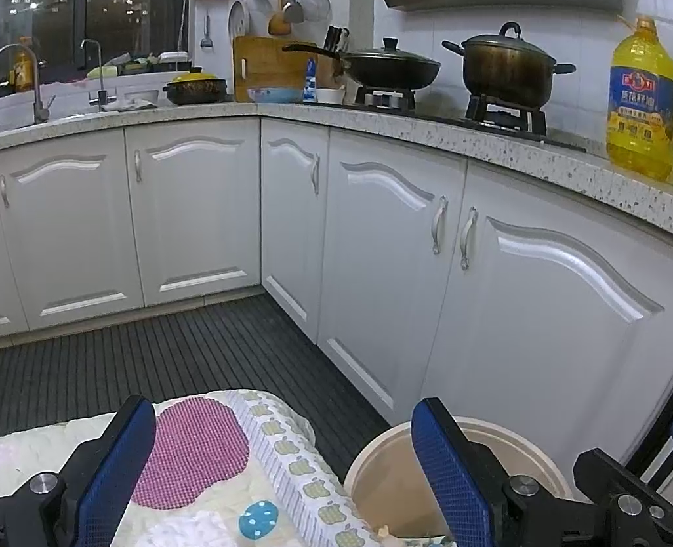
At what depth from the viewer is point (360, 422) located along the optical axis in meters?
1.005

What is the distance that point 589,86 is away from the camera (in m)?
0.857

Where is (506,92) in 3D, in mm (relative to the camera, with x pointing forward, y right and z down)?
(775, 383, -399)

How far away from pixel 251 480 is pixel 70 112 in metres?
1.634

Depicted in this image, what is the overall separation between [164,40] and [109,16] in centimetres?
31.0

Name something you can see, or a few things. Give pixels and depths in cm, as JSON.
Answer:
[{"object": "bin", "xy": [387, 465], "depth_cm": 43.9}]

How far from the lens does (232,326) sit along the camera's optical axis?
139.1cm

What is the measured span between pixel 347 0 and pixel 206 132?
866 mm

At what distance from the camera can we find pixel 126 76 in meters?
1.437

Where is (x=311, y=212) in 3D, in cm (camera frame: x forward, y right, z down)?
(113.9, -6.8, -17.4)

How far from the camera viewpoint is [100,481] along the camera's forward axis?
70 mm

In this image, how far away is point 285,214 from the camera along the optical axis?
4.218ft

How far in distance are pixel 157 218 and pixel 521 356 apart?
1173 mm

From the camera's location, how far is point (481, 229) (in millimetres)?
641

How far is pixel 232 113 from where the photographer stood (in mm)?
1253

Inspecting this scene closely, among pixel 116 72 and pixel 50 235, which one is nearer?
pixel 50 235

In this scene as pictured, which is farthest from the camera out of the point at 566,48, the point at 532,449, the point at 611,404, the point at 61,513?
the point at 566,48

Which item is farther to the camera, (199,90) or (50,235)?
(199,90)
